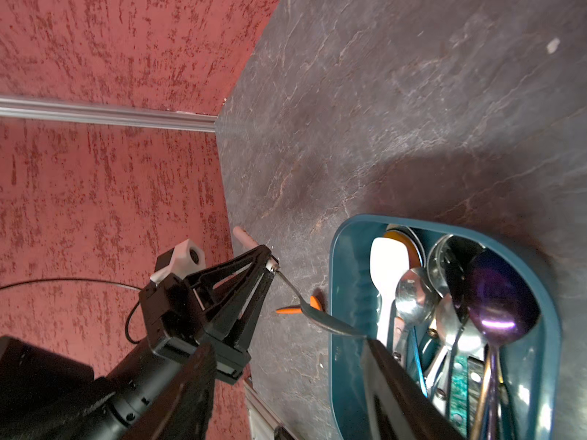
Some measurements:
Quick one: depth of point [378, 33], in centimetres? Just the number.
25.8

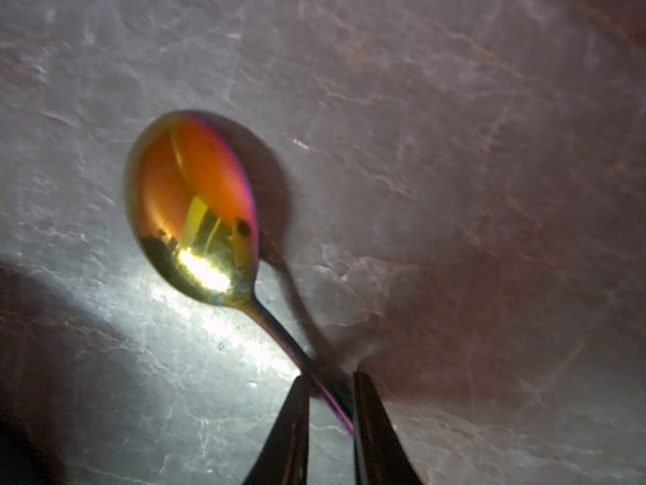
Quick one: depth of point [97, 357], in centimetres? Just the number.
10.7

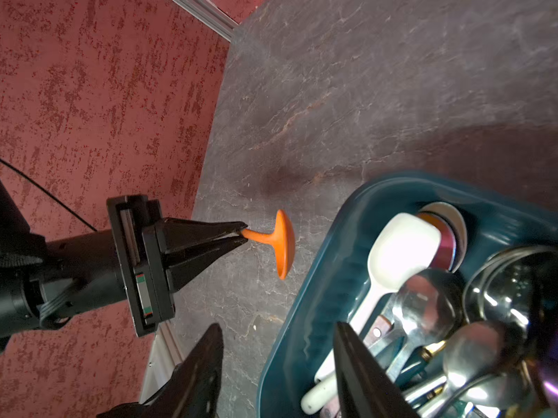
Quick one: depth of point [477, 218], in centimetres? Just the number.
15.4

